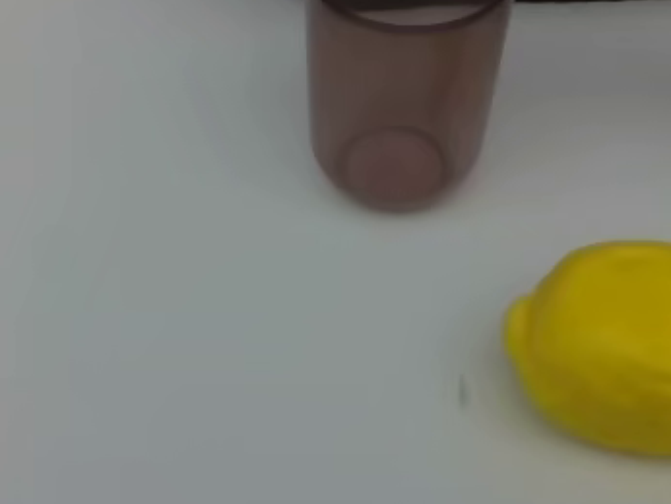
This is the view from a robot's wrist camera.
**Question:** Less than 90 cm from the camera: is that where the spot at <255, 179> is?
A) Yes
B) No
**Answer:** A)

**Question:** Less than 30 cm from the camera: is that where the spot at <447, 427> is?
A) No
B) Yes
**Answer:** A)

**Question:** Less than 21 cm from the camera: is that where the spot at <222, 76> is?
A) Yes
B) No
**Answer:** B)

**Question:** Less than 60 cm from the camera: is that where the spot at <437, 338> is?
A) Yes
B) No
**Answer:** A)

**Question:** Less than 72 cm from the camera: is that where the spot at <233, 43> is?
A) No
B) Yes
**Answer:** B)

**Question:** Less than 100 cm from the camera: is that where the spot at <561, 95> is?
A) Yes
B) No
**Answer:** A)

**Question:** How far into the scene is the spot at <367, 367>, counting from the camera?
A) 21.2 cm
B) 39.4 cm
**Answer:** B)

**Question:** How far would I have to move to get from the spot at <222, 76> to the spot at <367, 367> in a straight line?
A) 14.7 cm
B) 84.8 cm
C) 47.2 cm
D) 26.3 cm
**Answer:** A)

